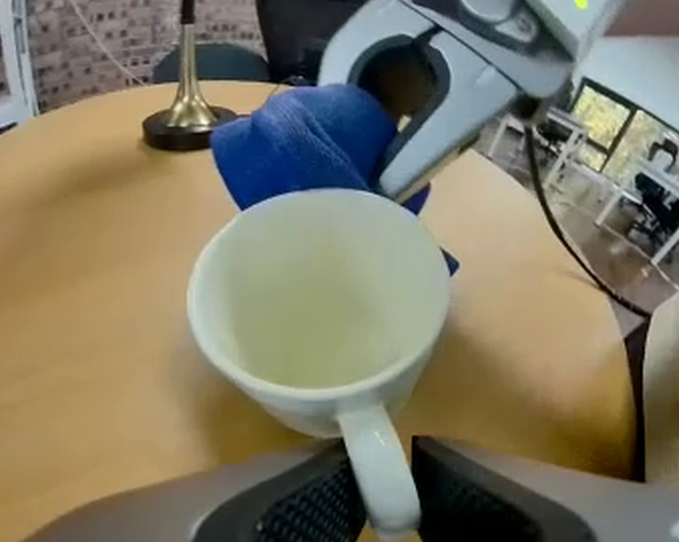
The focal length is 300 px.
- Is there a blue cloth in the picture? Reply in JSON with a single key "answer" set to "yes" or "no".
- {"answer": "yes"}
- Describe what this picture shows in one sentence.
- A gripper holds an empty white mug by its handle over a wooden table, while another robot arm's gripper is at a blue cloth behind it.
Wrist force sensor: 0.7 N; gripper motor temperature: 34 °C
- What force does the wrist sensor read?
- The wrist force sensor reads 0.7 N.
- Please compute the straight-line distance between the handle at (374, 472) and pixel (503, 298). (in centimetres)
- 21.2 cm
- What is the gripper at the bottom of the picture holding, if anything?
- A white mug, by its handle
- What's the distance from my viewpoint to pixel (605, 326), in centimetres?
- 23.3 cm
